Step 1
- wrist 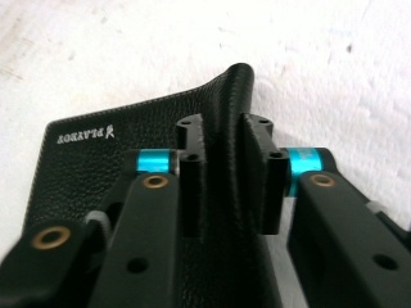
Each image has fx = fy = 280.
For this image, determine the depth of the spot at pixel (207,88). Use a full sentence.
The distance from the camera to the spot at pixel (207,88) is 4.6in.

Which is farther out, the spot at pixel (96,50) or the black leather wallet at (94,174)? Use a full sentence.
In terms of distance to the camera, between the spot at pixel (96,50) and the black leather wallet at (94,174) the larger belongs to the spot at pixel (96,50).

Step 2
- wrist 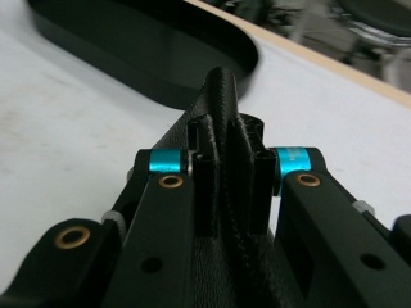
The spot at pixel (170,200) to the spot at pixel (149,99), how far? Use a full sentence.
The spot at pixel (170,200) and the spot at pixel (149,99) sit about 8.9in from each other.

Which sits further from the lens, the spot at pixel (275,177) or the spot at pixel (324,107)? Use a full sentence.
In terms of distance to the camera, between the spot at pixel (324,107) and the spot at pixel (275,177) the larger belongs to the spot at pixel (324,107).

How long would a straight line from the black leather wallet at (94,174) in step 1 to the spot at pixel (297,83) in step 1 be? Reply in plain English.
Straight-line distance, the black leather wallet at (94,174) in step 1 to the spot at pixel (297,83) in step 1: 3.9in.

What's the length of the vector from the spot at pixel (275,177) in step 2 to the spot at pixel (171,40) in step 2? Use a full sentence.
The estimated distance from the spot at pixel (171,40) in step 2 to the spot at pixel (275,177) in step 2 is 12.3in.

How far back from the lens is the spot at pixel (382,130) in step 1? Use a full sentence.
Measured from the camera, the spot at pixel (382,130) in step 1 is 4.3in away.

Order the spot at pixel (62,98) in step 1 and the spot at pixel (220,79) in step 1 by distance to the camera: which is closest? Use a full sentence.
Between the spot at pixel (220,79) in step 1 and the spot at pixel (62,98) in step 1, the nearer to the camera turns out to be the spot at pixel (220,79) in step 1.

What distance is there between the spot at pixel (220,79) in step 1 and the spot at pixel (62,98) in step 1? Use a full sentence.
Going straight from the spot at pixel (220,79) in step 1 to the spot at pixel (62,98) in step 1 covers 4.2in.

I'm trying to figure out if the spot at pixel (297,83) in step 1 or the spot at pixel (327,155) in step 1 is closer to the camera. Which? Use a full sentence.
Between the spot at pixel (297,83) in step 1 and the spot at pixel (327,155) in step 1, the one that comes first in depth is the spot at pixel (327,155) in step 1.

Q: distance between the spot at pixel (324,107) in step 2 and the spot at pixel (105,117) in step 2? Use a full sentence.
The spot at pixel (324,107) in step 2 and the spot at pixel (105,117) in step 2 are 9.4in apart.

